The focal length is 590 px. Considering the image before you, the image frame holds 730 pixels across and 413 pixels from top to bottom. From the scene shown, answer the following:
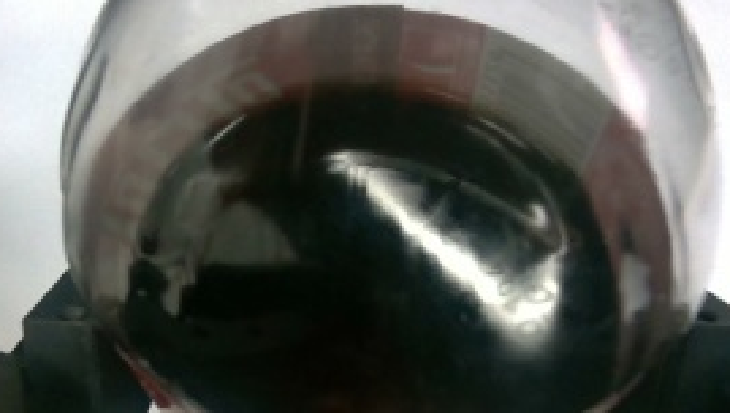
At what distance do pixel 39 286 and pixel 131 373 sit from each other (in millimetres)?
158

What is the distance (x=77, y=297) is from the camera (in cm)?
7.6

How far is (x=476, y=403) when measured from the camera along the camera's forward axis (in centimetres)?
6.5

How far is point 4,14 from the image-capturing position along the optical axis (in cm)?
31.7

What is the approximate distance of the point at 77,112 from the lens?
0.263 m

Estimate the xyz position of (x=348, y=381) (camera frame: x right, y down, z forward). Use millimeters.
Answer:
(-2, 19, 64)

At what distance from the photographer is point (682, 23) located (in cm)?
31.1

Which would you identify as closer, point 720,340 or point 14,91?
point 720,340

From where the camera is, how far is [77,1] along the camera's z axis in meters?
0.325

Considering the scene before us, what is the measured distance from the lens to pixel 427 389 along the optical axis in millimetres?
65

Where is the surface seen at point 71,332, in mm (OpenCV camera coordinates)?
(-36, 16, 69)

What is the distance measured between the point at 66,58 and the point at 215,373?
28.5cm

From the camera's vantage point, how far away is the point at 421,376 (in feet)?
0.213

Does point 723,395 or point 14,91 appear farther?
point 14,91

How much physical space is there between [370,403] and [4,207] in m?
0.230

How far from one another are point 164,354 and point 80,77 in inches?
10.05

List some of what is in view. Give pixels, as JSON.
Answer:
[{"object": "cola bottle", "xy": [378, 259]}]
